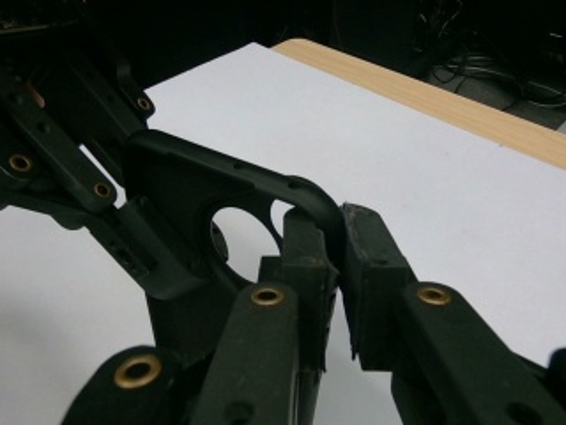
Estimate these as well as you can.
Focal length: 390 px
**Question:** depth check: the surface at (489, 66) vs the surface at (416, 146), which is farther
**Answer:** The surface at (489, 66)

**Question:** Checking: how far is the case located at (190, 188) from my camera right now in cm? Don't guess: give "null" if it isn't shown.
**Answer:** 12.2 cm

